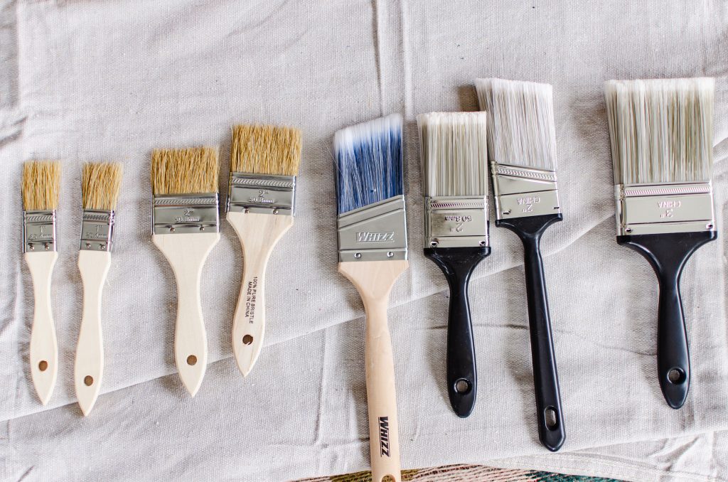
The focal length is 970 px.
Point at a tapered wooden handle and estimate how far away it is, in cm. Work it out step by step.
Location: (91, 329)
Edge pixels: (85, 414), (95, 252)
Apparent span = sqrt((95 - 85)**2 + (414 - 252)**2) = 162 px
Actual span ~ 13.1 cm
Distance = focal length * actual span / apparent span = 970 * 13.1 / 162 = 78.4 cm
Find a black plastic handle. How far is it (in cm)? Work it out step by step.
Location: (539, 330)
Edge pixels: (528, 218), (552, 450)
Apparent span = sqrt((552 - 528)**2 + (450 - 218)**2) = 233 px
Actual span ~ 18.4 cm
Distance = focal length * actual span / apparent span = 970 * 18.4 / 233 = 76.6 cm
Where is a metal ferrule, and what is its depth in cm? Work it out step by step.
Location: (664, 208)
Edge pixels: (616, 210), (712, 207)
Apparent span = sqrt((712 - 616)**2 + (210 - 207)**2) = 96 px
Actual span ~ 7.6 cm
Distance = focal length * actual span / apparent span = 970 * 7.6 / 96 = 76.8 cm
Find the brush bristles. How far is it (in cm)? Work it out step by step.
Location: (661, 130)
Edge pixels: (604, 94), (712, 162)
Apparent span = sqrt((712 - 604)**2 + (162 - 94)**2) = 128 px
Actual span ~ 10.2 cm
Distance = focal length * actual span / apparent span = 970 * 10.2 / 128 = 77.3 cm
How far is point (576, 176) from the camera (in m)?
0.803
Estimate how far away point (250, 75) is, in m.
0.822
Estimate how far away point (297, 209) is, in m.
0.805
